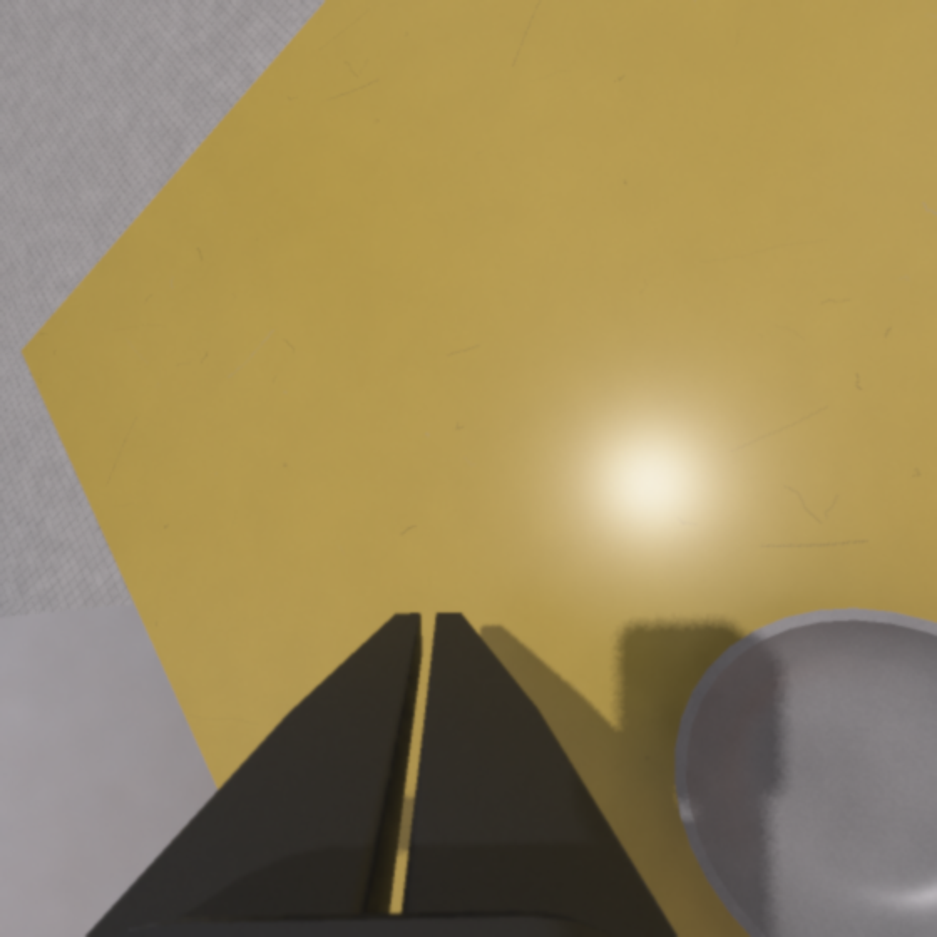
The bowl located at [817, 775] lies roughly 0.119 m from the fingertips.
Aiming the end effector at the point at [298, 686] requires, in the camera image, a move down.
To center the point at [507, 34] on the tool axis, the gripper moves 0.030 m right and 0.215 m up.
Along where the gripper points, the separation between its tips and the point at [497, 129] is 0.114 m.
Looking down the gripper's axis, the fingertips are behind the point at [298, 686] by 0.060 m.
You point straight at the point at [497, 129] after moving 0.025 m right and 0.171 m up.
